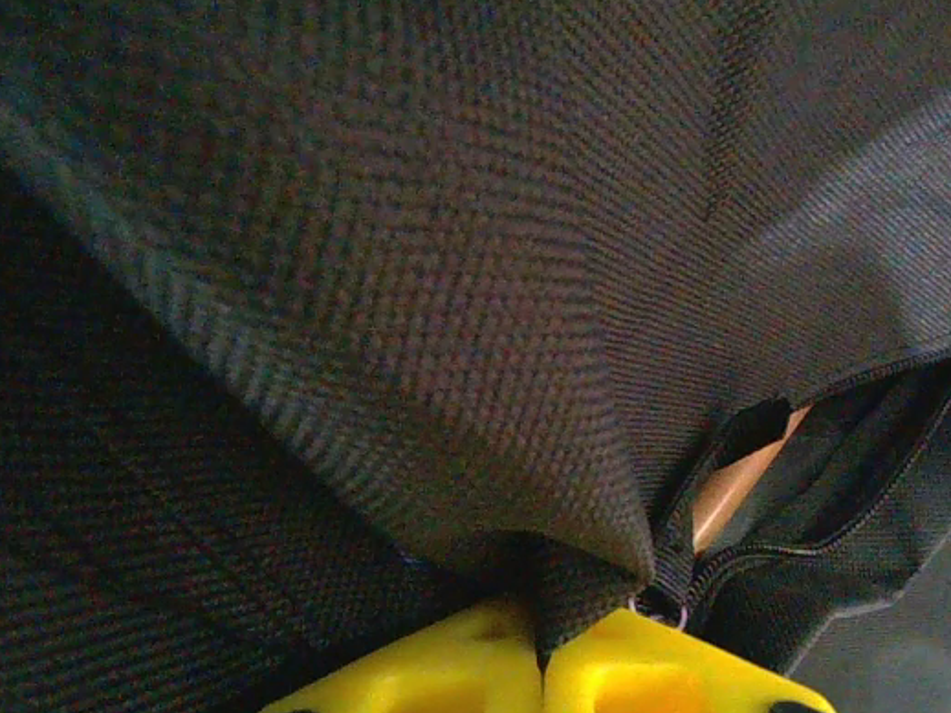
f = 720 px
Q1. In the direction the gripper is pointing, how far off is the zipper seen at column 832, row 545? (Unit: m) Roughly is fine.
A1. Estimated 0.04 meters.

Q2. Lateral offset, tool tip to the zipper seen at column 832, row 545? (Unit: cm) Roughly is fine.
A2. 6 centimeters to the right, more or less.

